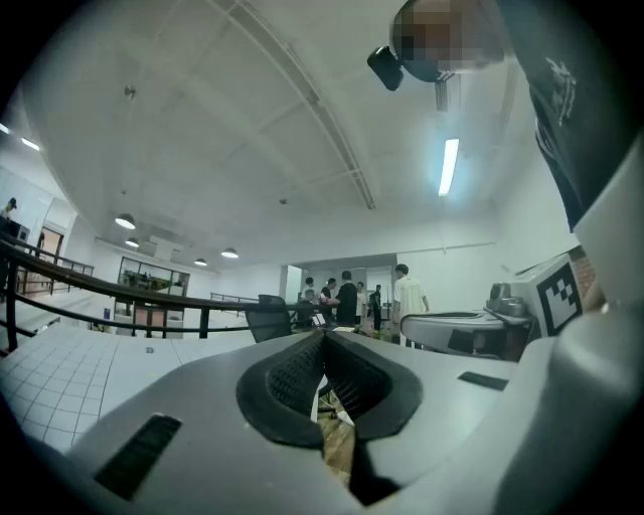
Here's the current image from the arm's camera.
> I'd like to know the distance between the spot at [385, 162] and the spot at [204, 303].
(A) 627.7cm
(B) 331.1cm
B
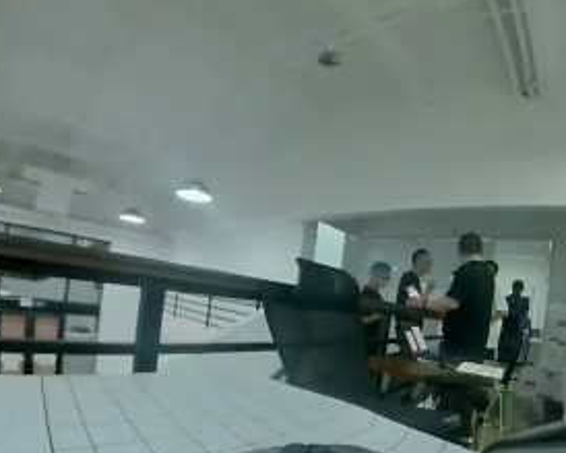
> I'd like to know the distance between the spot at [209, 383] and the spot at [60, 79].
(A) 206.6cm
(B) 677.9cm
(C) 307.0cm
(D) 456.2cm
D
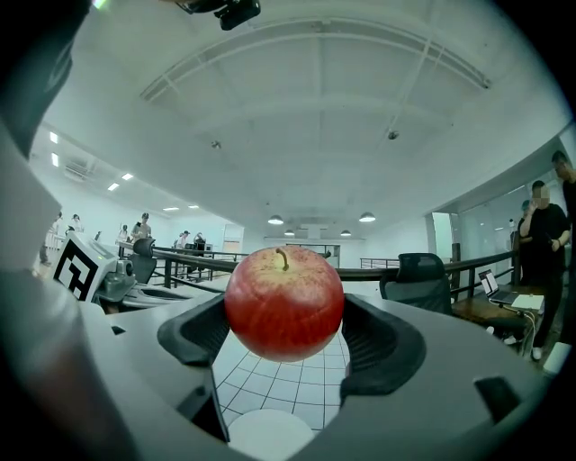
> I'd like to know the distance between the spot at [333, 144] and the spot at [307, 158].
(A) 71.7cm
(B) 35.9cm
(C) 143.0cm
A
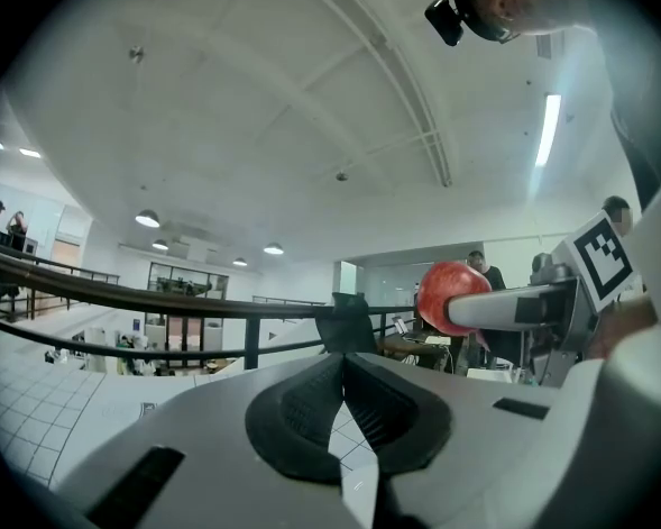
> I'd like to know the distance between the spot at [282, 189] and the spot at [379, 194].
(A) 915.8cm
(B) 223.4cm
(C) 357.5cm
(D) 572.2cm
B
